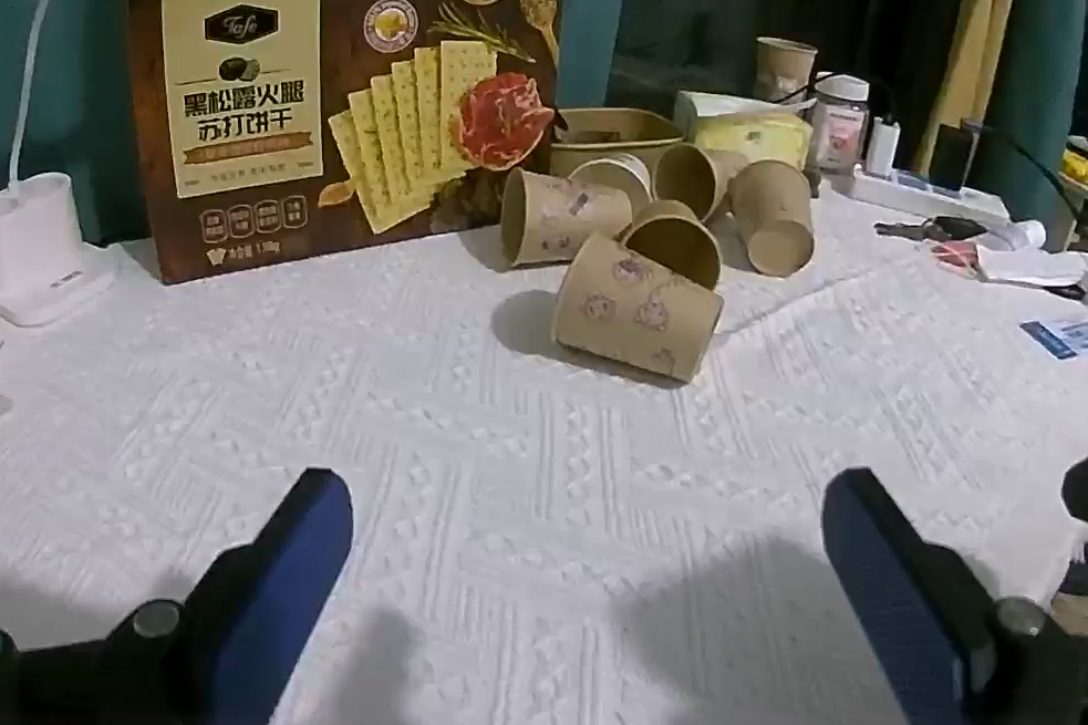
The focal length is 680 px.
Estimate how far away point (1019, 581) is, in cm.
26.4
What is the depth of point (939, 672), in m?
0.067
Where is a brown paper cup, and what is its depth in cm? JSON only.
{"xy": [625, 308], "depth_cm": 37.0}
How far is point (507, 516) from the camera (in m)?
0.292
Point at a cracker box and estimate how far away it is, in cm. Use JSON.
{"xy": [324, 97], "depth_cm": 43.6}
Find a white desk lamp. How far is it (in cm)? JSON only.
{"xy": [35, 258], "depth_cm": 37.2}
